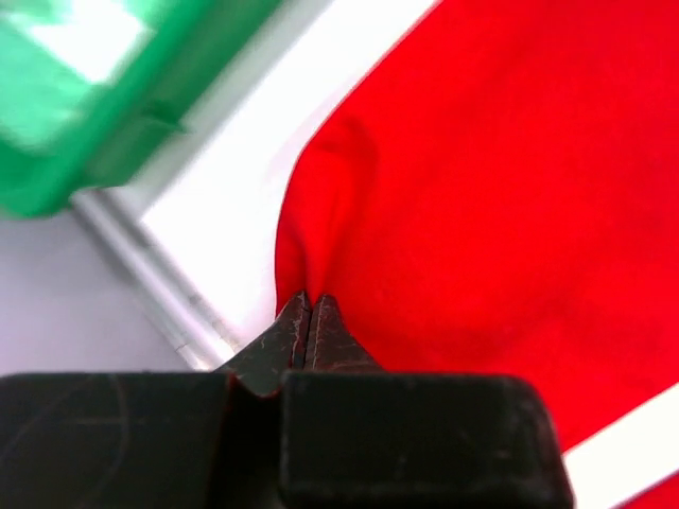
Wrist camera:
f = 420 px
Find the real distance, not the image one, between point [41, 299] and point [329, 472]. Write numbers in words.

Two hundred eighteen millimetres.

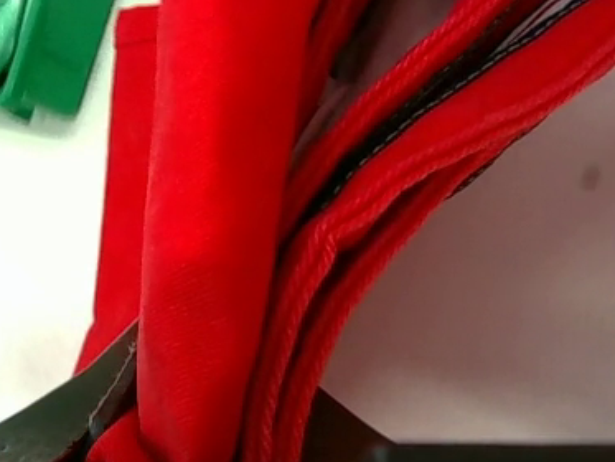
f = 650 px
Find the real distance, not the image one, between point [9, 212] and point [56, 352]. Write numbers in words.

One hundred fifty-three millimetres.

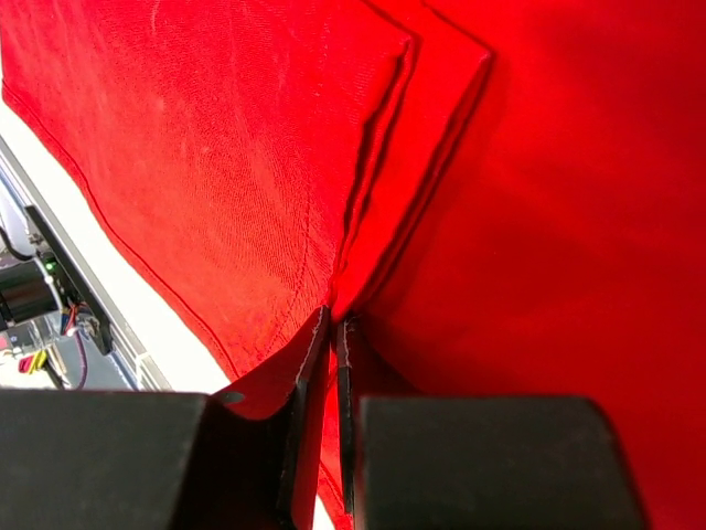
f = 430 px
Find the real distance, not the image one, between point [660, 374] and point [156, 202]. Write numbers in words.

Two hundred eighteen millimetres.

